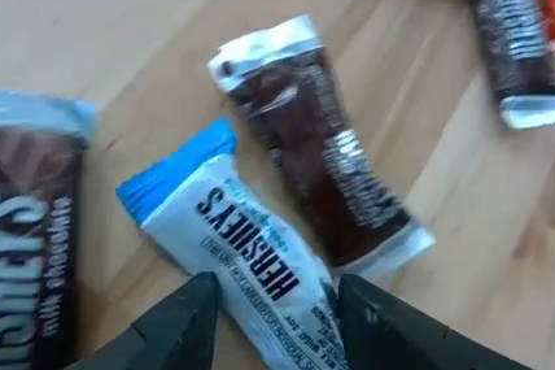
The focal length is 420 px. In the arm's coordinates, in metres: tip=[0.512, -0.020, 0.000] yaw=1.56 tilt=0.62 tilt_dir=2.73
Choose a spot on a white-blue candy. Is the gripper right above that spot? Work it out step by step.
White-blue candy: at (259, 278)
Going straight down, the gripper lands at: (281, 296)
Gap right in the picture ≈ -0.007 m
Gap up in the picture ≈ 0.005 m
Picture right, in the arm's axes = (cos(yaw), sin(yaw)) = (cos(1.56), sin(1.56)) = (0.011, 1.000)
Picture up, in the arm's axes = (-sin(yaw), cos(yaw)) = (-1.000, 0.011)
Move = gap right · picture right + gap up · picture up = -0.007 · (0.011, 1.000) + 0.005 · (-1.000, 0.011) = (-0.005, -0.007) m
Target = tip + move = (0.512, -0.020) + (-0.005, -0.007) = (0.507, -0.027) m
Distance to move = √((-0.005)² + (-0.007)²) = 0.009 m
Lined up (within 0.02 m)? 0.009 < 0.02, so yes
